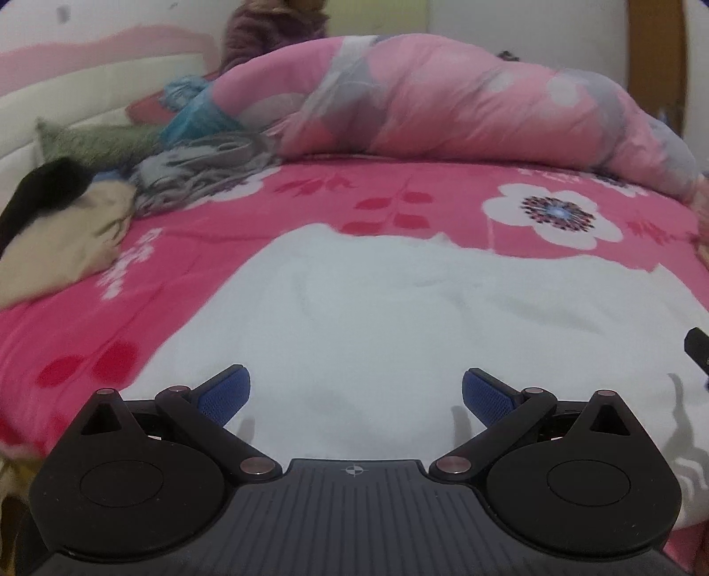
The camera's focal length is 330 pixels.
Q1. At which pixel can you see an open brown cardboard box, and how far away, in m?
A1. no open brown cardboard box in this image

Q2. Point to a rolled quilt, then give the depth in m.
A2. (465, 102), 0.53m

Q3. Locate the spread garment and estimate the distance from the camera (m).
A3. (398, 319), 0.23m

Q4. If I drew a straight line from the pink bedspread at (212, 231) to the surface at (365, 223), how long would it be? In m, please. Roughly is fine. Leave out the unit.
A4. 0.20

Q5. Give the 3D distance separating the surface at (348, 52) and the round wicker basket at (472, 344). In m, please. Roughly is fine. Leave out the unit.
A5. not visible

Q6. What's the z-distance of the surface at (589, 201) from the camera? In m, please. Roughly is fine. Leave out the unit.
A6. 0.48

